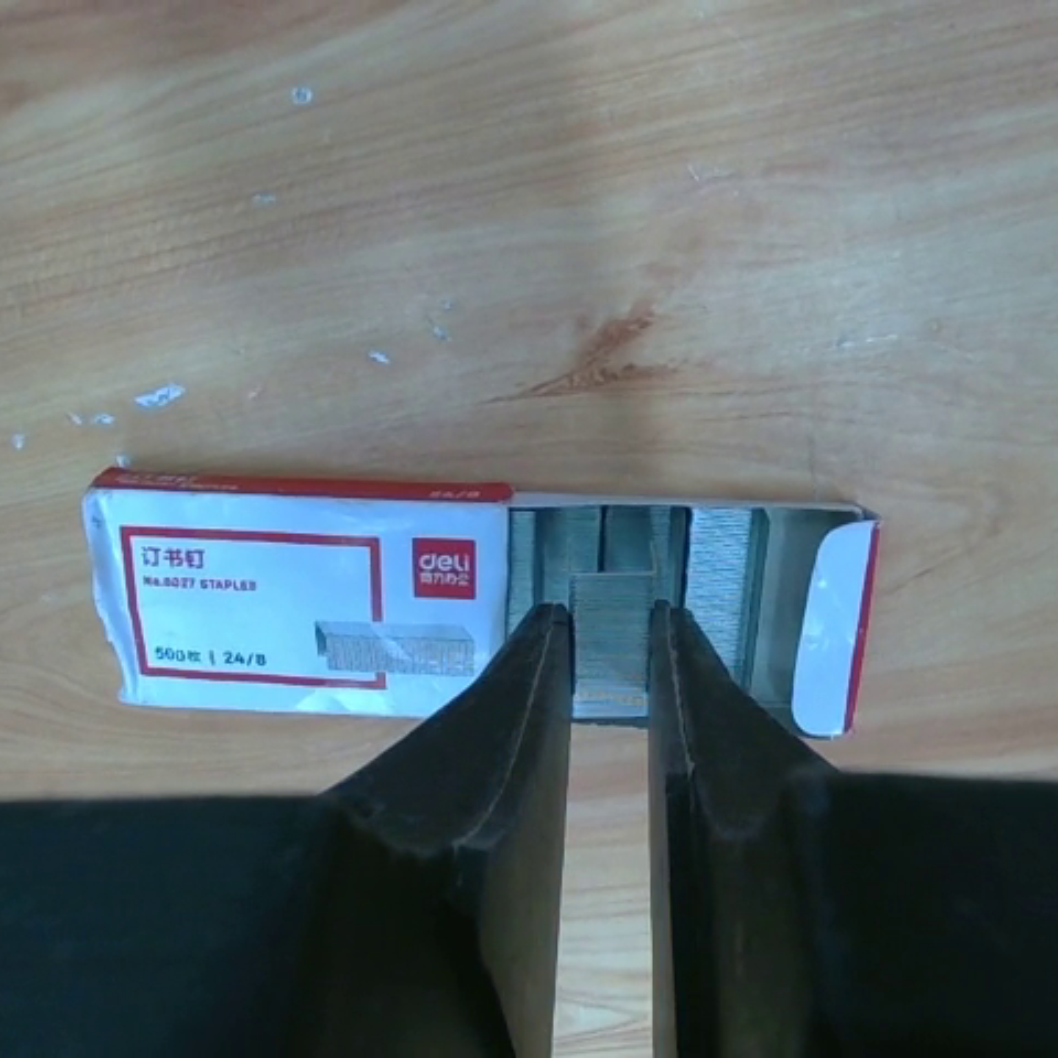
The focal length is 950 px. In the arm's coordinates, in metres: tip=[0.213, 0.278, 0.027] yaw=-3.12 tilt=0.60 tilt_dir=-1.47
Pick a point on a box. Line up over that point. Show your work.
Box: at (300, 596)
Going straight down, the gripper lands at: (577, 603)
Gap right in the picture ≈ -0.043 m
Gap up in the picture ≈ 0.006 m
Picture right, in the arm's axes = (cos(yaw), sin(yaw)) = (cos(-3.12), sin(-3.12)) = (-1.000, -0.022)
Picture up, in the arm's axes = (-sin(yaw), cos(yaw)) = (0.022, -1.000)
Move = gap right × picture right + gap up × picture up = -0.043 × (-1.000, -0.022) + 0.006 × (0.022, -1.000) = (0.043, -0.005) m
Goal = tip + move = (0.213, 0.278) + (0.043, -0.005) = (0.256, 0.273) m
Length of the move = √(0.043² + (-0.005)²) = 0.043 m
Lined up to begin with (within 0.02 m)? 0.043 ≥ 0.02, so no
